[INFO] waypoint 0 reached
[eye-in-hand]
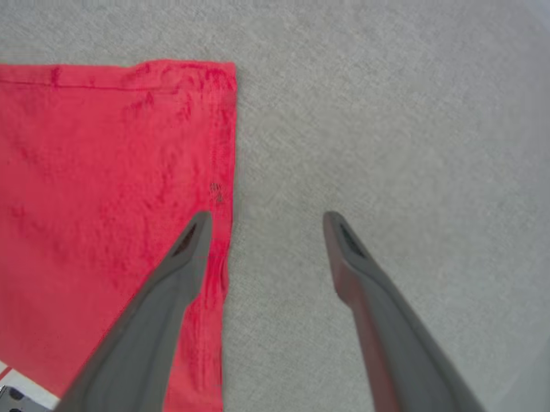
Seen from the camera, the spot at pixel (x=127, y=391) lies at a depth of 5 centimetres.
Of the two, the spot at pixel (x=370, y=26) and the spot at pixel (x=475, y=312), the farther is the spot at pixel (x=475, y=312).
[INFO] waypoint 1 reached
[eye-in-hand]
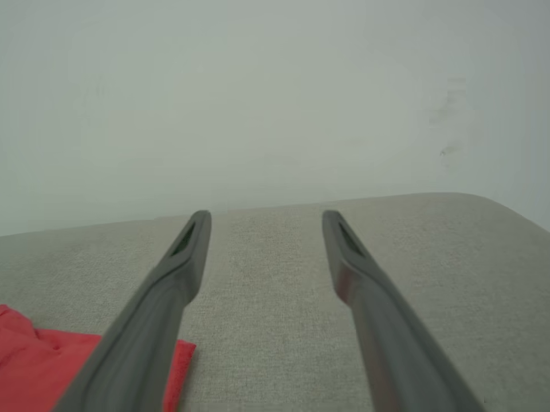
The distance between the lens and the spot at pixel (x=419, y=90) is 58 centimetres.
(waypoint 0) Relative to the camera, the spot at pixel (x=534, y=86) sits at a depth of 23 centimetres.
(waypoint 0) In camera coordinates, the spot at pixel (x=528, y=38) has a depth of 23 centimetres.
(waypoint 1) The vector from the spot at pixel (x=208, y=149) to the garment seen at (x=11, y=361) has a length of 51 centimetres.
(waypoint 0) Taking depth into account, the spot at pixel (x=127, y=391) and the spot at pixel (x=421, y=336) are 6 centimetres apart.
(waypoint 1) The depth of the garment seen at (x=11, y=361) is 22 centimetres.
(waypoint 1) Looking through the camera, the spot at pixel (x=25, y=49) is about 57 centimetres away.
